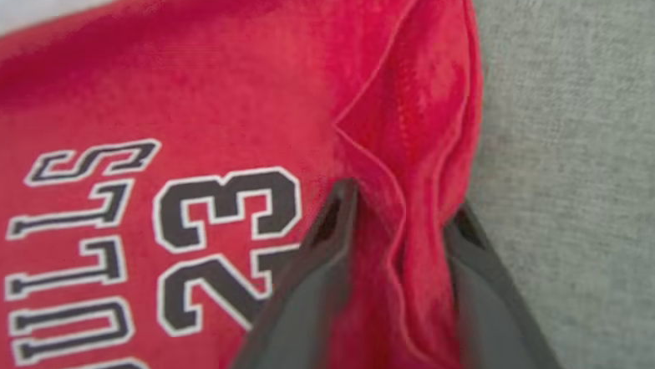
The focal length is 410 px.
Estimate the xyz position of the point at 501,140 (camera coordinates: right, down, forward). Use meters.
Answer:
(0.041, -0.010, 0.094)

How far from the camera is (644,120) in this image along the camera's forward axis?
0.086 meters

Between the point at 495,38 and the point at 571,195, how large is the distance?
0.043 m

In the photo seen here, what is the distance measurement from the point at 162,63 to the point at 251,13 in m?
0.027

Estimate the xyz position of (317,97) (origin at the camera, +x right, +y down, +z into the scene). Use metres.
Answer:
(-0.002, -0.022, 0.103)

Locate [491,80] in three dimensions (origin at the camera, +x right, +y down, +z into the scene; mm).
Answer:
(41, -25, 97)

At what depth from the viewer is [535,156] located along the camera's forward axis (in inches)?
3.58

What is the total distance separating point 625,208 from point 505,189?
2.6 centimetres

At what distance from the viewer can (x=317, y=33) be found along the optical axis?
10.7cm

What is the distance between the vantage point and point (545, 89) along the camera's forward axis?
93 mm

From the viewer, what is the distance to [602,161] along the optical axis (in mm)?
87

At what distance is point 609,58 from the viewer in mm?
91

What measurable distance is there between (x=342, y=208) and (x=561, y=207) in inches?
1.94

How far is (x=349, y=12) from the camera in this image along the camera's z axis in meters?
0.104

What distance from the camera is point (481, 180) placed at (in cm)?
9.3

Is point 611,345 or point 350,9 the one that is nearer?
point 611,345

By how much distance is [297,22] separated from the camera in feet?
0.356

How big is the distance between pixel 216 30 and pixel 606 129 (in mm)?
101
